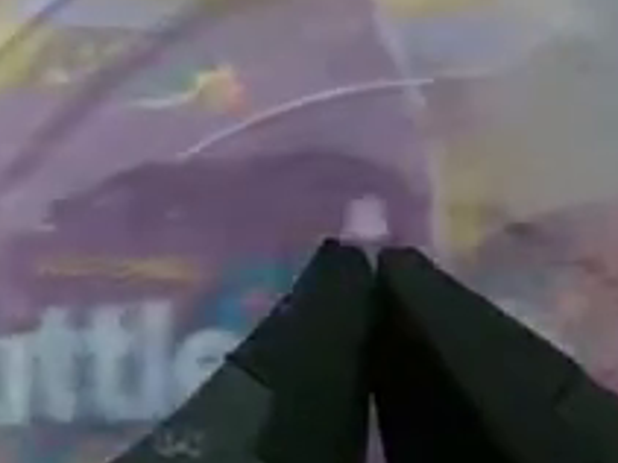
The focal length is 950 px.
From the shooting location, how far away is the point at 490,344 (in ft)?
0.261

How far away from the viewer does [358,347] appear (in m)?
0.082

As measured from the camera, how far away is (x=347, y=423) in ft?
0.241

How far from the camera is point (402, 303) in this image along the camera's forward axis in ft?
0.291

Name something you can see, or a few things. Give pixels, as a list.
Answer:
- purple packet (101,335)
